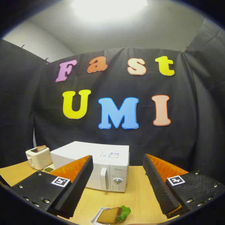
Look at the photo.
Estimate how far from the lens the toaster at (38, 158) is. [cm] about 53.6 cm
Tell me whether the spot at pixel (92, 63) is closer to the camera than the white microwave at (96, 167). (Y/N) N
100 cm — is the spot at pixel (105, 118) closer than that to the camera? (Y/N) Y
